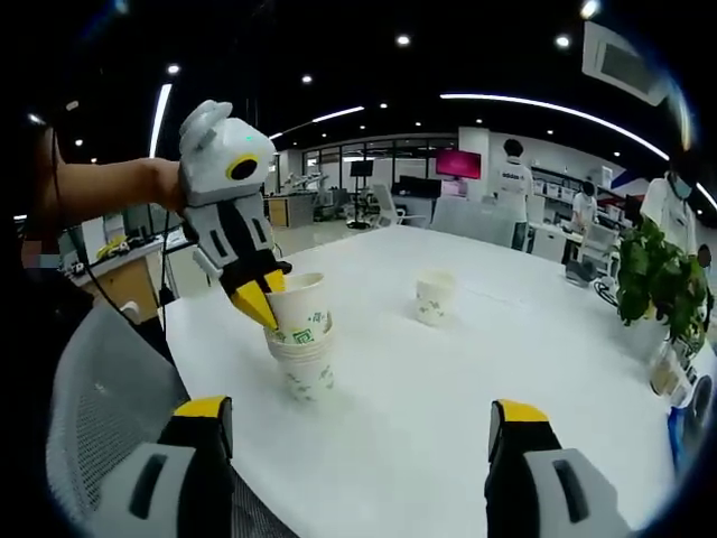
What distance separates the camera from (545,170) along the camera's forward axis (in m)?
3.211

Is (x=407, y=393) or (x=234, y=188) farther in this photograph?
(x=407, y=393)

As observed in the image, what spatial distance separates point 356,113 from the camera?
4.373 m

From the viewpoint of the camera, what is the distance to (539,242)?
206.6 cm

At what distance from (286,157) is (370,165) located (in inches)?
108.62

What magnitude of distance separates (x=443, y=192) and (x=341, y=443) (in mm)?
3249

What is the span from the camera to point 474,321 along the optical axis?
0.423m

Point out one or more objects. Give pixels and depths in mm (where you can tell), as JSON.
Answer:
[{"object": "potted plant", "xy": [661, 275]}, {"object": "top cup", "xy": [301, 311], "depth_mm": 198}, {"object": "grey mesh chair", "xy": [101, 392]}, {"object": "lone paper cup", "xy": [434, 297], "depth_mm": 385}]

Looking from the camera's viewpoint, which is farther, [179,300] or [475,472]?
[179,300]

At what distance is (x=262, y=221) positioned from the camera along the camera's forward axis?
0.212 meters

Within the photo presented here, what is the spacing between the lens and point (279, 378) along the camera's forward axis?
294mm

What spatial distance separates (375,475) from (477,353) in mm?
250

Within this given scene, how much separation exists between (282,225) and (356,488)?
531.8 cm

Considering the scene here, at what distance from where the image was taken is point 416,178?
4313 millimetres

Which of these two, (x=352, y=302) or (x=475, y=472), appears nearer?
(x=475, y=472)

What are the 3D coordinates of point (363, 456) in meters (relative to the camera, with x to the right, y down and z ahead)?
(0.004, 0.173, 0.195)

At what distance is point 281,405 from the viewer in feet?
0.829

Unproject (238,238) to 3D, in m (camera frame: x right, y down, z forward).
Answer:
(-0.109, -0.044, 0.188)
